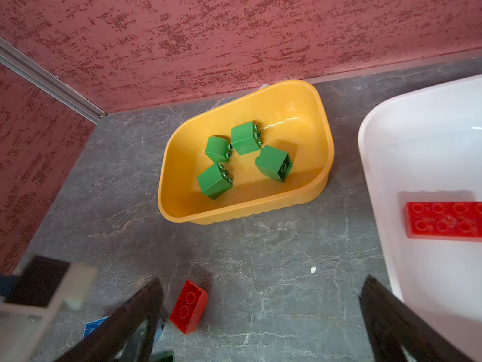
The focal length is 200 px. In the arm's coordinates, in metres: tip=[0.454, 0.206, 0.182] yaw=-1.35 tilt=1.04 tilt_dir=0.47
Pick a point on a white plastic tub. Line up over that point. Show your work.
White plastic tub: pixel (455, 141)
Spot straight below the gripper: (314, 296)
Gap right in the picture ≈ 0.181 m
Gap up in the picture ≈ 0.141 m
Picture right, in the arm's axes = (cos(yaw), sin(yaw)) = (cos(-1.35), sin(-1.35)) = (0.219, -0.976)
Picture up, in the arm's axes = (-sin(yaw), cos(yaw)) = (0.976, 0.219)
Move = gap right × picture right + gap up × picture up = 0.181 × (0.219, -0.976) + 0.141 × (0.976, 0.219) = (0.177, -0.146) m
New position = tip + move = (0.454, 0.206) + (0.177, -0.146) = (0.631, 0.060) m
Distance to move = √(0.177² + (-0.146)²) = 0.229 m
Already lined up (within 0.02 m)? 0.229 ≥ 0.02, so no
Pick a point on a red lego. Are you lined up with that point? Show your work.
Red lego: pixel (464, 221)
Spot straight below the gripper: (314, 296)
Gap right in the picture ≈ 0.147 m
Gap up in the picture ≈ 0.053 m
Picture right, in the arm's axes = (cos(yaw), sin(yaw)) = (cos(-1.35), sin(-1.35)) = (0.219, -0.976)
Picture up, in the arm's axes = (-sin(yaw), cos(yaw)) = (0.976, 0.219)
Move = gap right × picture right + gap up × picture up = 0.147 × (0.219, -0.976) + 0.053 × (0.976, 0.219) = (0.084, -0.132) m
New position = tip + move = (0.454, 0.206) + (0.084, -0.132) = (0.538, 0.074) m
Distance to move = √(0.084² + (-0.132)²) = 0.156 m
Lined up (within 0.02 m)? 0.156 ≥ 0.02, so no
